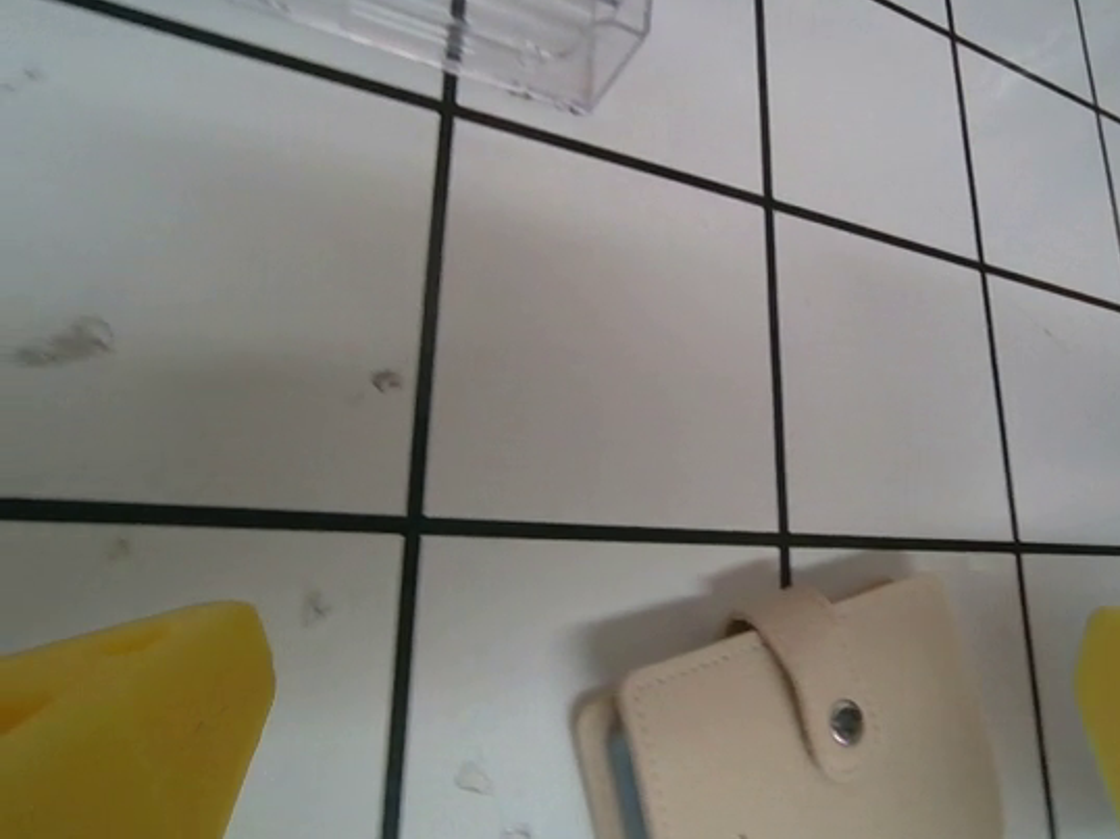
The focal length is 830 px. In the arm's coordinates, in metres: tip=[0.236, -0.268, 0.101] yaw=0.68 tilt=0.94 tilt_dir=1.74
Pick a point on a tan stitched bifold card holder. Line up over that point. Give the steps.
Tan stitched bifold card holder: at (829, 723)
Spot straight below the gripper: (420, 630)
Error right in the image ≈ 0.090 m
Error up in the image ≈ -0.021 m
Image right, in the arm's axes = (cos(yaw), sin(yaw)) = (cos(0.68), sin(0.68)) = (0.778, 0.629)
Image up, in the arm's axes = (-sin(yaw), cos(yaw)) = (-0.629, 0.778)
Move = error right × image right + error up × image up = 0.090 × (0.778, 0.629) + (-0.021) × (-0.629, 0.778) = (0.083, 0.040) m
Target = tip + move = (0.236, -0.268) + (0.083, 0.040) = (0.319, -0.228) m
Distance to move = √(0.083² + 0.040²) = 0.092 m
Lined up before moving (within 0.02 m)? 0.092 ≥ 0.02, so no
